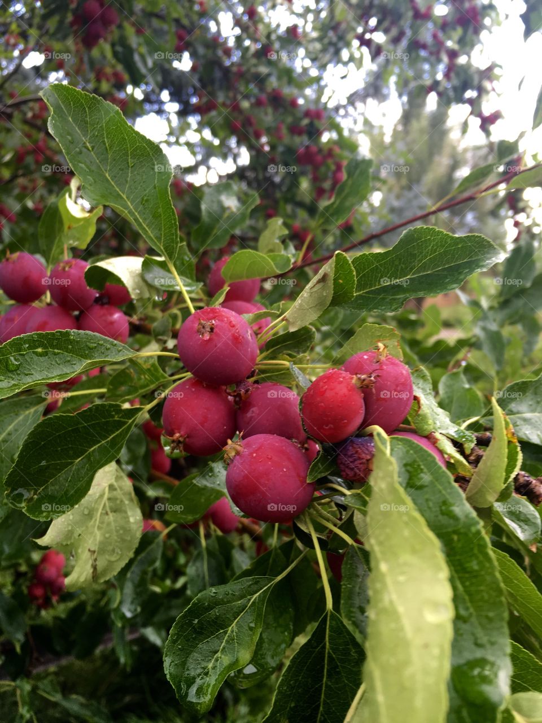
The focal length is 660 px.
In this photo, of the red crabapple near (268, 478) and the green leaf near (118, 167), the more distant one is the green leaf.
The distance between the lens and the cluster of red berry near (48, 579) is 46.6 centimetres.
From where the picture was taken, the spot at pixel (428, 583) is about 12.4 centimetres away.
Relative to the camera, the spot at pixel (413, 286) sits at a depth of 21.1 centimetres.
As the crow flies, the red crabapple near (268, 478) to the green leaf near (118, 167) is 11.3 centimetres.
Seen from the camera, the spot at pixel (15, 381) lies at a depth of 18.5 centimetres.
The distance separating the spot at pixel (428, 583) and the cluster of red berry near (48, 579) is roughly 40.5 centimetres.
